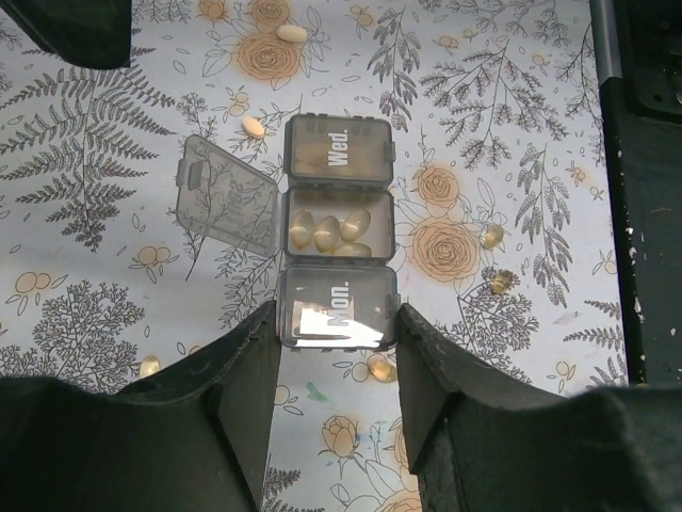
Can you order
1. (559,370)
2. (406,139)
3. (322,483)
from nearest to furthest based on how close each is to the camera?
(322,483) < (559,370) < (406,139)

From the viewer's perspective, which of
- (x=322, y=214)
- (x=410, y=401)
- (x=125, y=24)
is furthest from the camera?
(x=322, y=214)

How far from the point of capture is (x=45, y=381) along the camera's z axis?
0.118 ft

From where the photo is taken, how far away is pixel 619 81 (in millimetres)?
301

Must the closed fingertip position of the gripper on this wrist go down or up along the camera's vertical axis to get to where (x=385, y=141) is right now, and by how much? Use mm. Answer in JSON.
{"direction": "up", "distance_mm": 62}

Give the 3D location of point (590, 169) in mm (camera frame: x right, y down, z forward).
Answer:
(165, -60, 273)

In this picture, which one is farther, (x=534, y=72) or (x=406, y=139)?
(x=534, y=72)

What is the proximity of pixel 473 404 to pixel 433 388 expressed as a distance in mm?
26

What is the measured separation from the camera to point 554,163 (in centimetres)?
27.1

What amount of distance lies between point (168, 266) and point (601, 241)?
0.839ft

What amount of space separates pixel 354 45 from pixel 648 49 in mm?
217

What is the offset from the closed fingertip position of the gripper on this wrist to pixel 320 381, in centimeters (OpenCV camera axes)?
(-0.9, 4.2, 6.0)

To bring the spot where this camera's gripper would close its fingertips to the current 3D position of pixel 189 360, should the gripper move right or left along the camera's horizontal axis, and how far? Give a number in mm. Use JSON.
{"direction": "left", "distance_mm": 32}

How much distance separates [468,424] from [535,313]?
193mm

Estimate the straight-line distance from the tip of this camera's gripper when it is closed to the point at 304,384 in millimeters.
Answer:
75

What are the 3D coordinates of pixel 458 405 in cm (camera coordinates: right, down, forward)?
(1.9, 2.4, 6.9)

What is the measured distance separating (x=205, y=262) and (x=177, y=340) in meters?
0.04

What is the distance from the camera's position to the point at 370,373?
8.40 inches

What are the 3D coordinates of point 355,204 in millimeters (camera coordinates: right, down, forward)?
(4, -19, 144)

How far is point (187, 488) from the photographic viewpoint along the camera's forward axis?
0.07m

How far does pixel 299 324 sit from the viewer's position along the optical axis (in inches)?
5.18

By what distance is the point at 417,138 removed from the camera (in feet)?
0.87

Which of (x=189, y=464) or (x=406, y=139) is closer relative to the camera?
(x=189, y=464)

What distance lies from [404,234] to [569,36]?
0.718 ft

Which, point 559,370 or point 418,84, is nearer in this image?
point 559,370

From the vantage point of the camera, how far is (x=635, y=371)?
22.9 centimetres

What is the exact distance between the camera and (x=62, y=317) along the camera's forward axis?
20.7 centimetres
